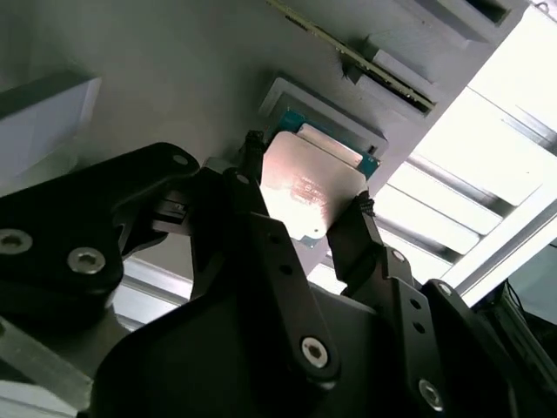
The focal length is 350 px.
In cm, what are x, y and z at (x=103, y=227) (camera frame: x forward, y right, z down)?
(7.2, -3.7, 0.4)

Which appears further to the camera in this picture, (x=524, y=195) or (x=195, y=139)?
(x=524, y=195)

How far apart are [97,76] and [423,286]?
0.16 m

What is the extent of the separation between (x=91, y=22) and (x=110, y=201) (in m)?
0.10

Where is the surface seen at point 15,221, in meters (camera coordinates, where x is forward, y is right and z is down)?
(0.064, -0.049, 0.003)

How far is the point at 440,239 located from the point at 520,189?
0.160 ft

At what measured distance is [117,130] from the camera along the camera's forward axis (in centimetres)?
16.4

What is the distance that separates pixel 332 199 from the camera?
0.478 feet

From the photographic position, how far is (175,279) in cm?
22.5

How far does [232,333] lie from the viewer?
0.223ft

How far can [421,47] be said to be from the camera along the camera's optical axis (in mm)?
142

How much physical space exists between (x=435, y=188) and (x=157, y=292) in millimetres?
186

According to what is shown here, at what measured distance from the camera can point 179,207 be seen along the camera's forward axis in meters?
0.10

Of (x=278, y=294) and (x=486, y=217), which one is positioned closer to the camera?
(x=278, y=294)

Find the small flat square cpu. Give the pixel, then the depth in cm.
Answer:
[305, 178], 14.1 cm

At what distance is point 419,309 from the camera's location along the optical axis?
92 millimetres

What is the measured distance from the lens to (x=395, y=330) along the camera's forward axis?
8.0 centimetres

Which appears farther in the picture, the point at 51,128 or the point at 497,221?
the point at 497,221
